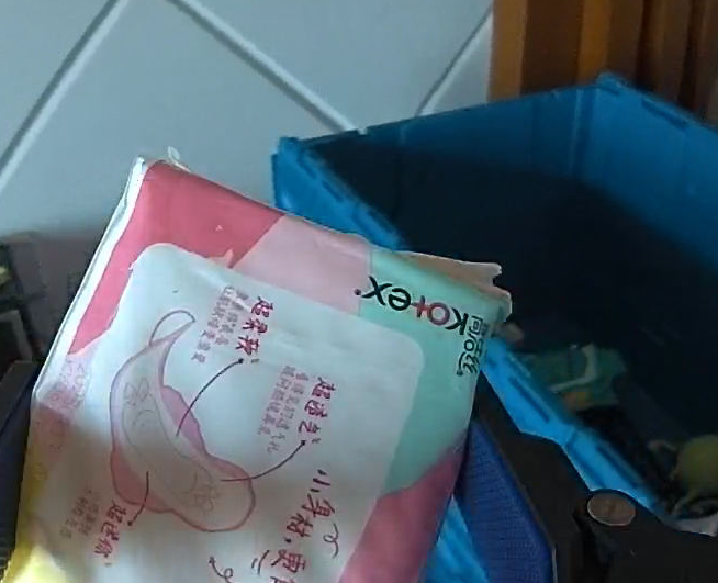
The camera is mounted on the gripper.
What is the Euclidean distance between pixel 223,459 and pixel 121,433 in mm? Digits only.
16
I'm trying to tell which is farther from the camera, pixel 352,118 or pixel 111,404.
pixel 352,118
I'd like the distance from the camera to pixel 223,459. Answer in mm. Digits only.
97
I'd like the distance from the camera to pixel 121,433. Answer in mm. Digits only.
97
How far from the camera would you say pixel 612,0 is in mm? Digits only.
783
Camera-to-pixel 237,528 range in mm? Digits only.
95
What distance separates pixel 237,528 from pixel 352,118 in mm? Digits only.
790
